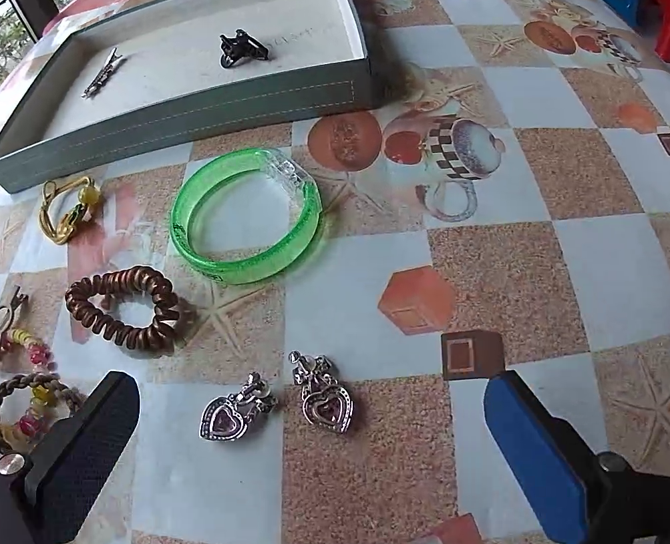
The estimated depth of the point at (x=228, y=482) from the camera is 13.8 cm.
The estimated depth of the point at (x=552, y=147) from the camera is 19.9 cm.
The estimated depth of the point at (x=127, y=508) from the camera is 13.4 cm.
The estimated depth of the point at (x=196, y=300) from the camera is 18.0 cm.
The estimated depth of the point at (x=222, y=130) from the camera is 23.1 cm.
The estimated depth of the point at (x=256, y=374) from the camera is 14.7 cm.
